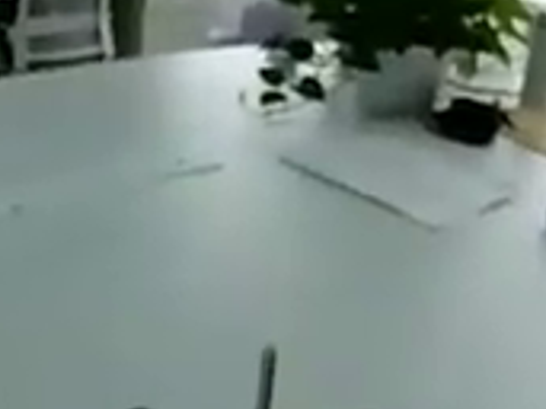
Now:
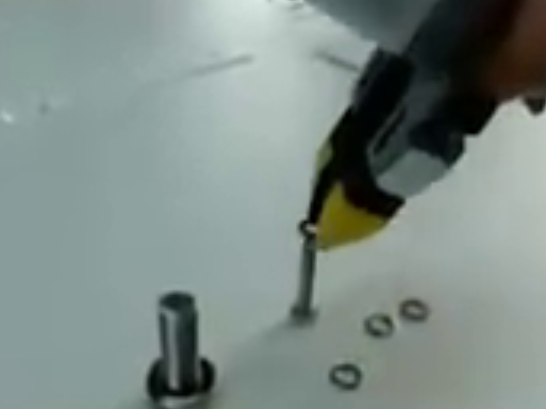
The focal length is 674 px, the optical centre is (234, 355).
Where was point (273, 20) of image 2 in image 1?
[243, 127]
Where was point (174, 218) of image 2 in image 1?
[140, 328]
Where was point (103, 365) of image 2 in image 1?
out of view
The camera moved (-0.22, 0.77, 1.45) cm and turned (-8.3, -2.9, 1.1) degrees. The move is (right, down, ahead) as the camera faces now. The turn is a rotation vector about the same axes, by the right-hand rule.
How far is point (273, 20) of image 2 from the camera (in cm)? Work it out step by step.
Same point in image 1: (243, 127)
Lens distortion: too large to triangulate
Depth ≈ 85.8 cm
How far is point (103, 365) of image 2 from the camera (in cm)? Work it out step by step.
Same point in image 1: out of view, so can't triangulate
Depth ≈ 37.4 cm
